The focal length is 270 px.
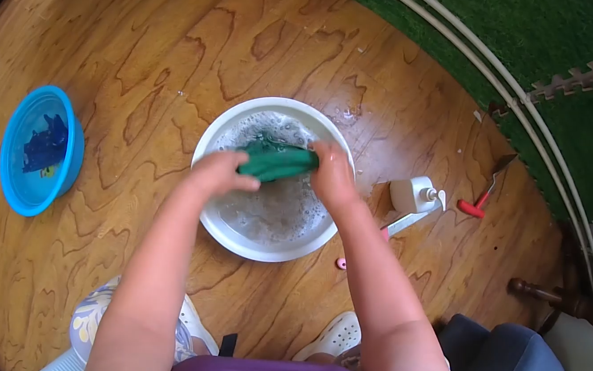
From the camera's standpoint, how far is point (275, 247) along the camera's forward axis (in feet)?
1.766

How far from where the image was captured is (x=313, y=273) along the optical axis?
67.1cm

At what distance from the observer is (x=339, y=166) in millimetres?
417

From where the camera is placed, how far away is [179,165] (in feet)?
2.098

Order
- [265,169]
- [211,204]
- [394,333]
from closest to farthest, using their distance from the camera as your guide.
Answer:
[394,333], [265,169], [211,204]

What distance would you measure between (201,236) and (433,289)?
0.681 m

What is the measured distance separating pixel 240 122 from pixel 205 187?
0.269 meters

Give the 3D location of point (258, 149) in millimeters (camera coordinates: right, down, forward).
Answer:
(-82, -78, 589)

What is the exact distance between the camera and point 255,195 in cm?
58.4

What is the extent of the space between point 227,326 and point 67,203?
609mm

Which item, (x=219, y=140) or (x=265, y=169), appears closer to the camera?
(x=265, y=169)

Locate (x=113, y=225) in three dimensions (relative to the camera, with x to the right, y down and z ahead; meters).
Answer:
(-0.493, 0.099, 0.613)

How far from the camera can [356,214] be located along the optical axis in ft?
1.259

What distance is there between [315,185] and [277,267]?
0.318 meters

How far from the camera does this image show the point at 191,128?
64.8 cm

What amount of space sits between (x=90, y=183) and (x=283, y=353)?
73.8cm

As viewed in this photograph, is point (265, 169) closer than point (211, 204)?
Yes

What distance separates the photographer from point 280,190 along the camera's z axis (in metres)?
0.592

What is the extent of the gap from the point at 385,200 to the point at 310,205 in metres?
0.226

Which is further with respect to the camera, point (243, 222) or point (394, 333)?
point (243, 222)

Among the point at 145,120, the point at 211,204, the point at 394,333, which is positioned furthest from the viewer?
the point at 145,120

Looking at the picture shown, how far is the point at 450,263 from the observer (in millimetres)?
720

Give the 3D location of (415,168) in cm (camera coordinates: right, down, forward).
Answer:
(33.6, -5.3, 71.6)
